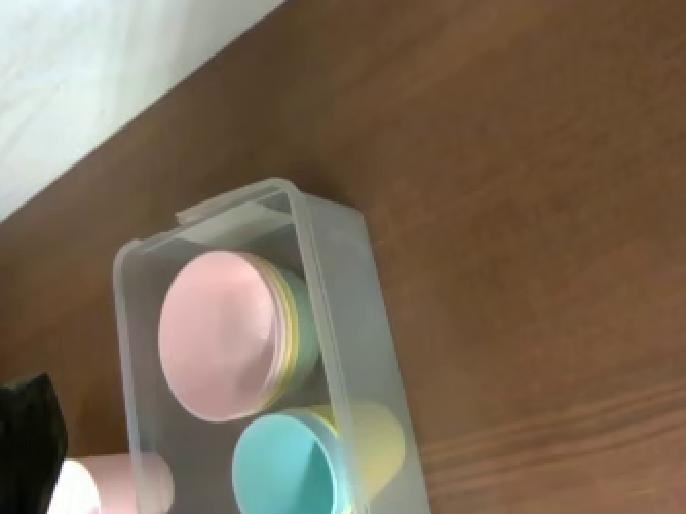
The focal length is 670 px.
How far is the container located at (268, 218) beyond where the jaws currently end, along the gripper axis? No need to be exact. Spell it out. thirty-six centimetres
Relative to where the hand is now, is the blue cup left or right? left
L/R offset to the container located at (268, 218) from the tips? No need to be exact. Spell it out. left by nine centimetres
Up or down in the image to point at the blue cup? down
